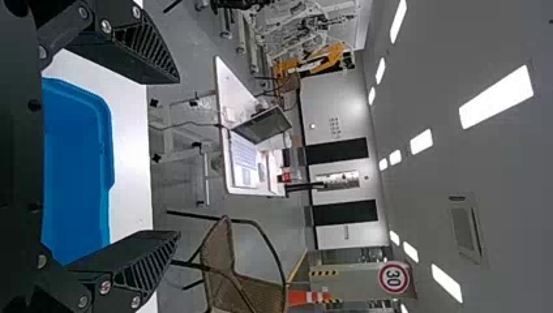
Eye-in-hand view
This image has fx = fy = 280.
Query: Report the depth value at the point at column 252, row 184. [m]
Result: It's about 1.40 metres away.
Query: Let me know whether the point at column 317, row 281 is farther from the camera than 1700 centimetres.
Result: no
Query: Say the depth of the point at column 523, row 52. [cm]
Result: It's about 226 centimetres away.
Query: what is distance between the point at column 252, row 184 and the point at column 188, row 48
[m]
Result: I'd say 1.71 metres.
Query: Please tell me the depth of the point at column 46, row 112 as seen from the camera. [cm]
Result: The point at column 46, row 112 sits about 35 centimetres away.
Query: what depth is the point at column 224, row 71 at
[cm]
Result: The point at column 224, row 71 sits about 129 centimetres away.
